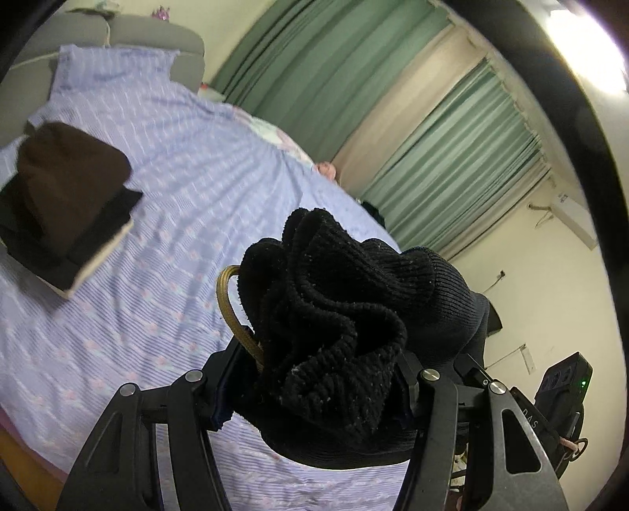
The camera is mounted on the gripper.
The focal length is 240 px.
Depth reading at the lilac patterned sheet seen at (165, 219)?
51 cm
Depth reading at point (319, 204)?
116 cm
Depth reading at point (444, 168)?
200 cm
Depth reading at point (460, 233)?
242 cm
